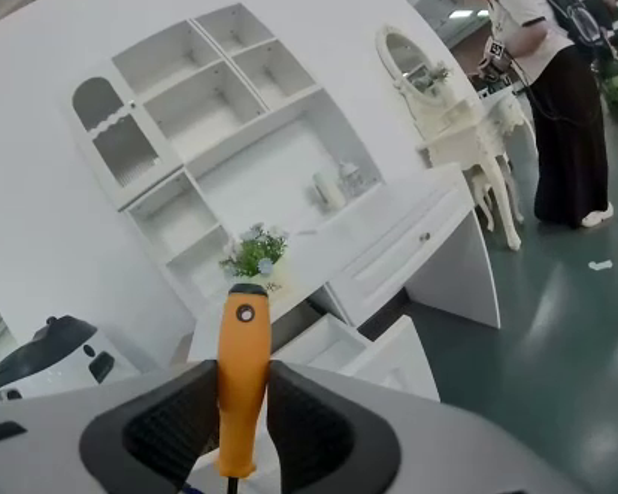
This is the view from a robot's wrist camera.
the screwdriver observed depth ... 3.9 in
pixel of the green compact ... Not in this picture
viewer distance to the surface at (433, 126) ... 57.8 in
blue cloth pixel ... Blue cloth not found
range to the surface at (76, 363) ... 16.2 in
